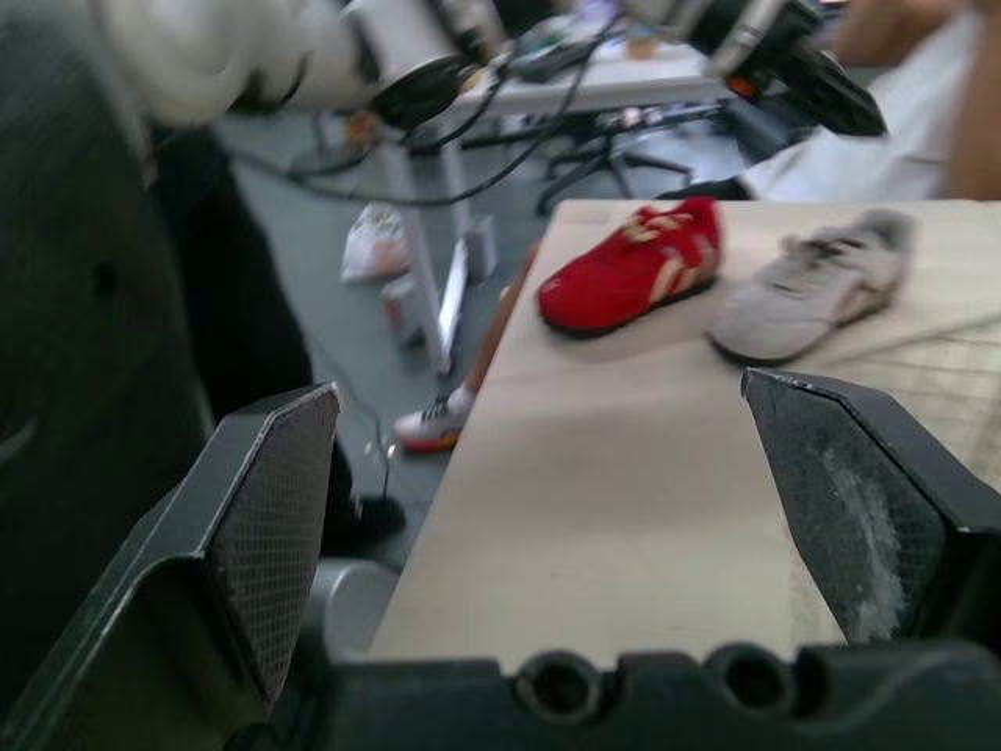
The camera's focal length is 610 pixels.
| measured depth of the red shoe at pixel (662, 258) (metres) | 0.453 |
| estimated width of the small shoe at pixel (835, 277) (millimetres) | 70 |
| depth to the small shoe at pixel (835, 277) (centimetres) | 39.6 |
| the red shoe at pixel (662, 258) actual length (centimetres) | 15.2 |
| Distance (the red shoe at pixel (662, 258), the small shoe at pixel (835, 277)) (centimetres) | 11.7 |
